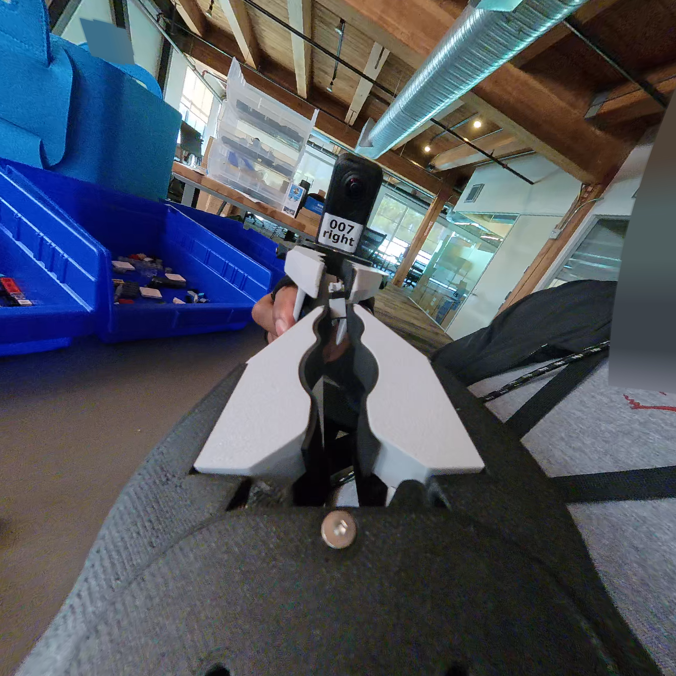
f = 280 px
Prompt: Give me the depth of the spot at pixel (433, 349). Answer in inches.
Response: approx. 162.8 in

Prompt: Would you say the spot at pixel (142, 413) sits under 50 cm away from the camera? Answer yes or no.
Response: yes

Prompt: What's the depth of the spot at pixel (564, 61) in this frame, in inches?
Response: approx. 116.7 in

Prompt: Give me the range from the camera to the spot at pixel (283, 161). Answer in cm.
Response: approx. 147.6 cm

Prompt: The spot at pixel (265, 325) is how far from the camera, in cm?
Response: approx. 25.5 cm

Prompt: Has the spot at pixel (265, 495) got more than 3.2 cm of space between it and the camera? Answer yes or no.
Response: yes

